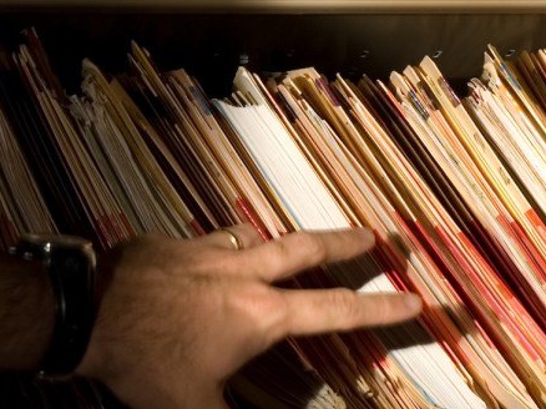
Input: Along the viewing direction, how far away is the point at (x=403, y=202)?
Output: It's about 66.5 centimeters away.
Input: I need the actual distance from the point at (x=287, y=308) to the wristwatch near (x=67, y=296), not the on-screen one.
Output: The distance is about 11.2 centimeters.
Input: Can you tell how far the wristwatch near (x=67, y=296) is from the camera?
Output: Approximately 59.1 centimeters.
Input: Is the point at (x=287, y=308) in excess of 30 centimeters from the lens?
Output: yes
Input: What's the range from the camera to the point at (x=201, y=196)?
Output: Somewhere near 65.9 centimeters.
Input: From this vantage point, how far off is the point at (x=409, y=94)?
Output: I'd say 68.1 centimeters.
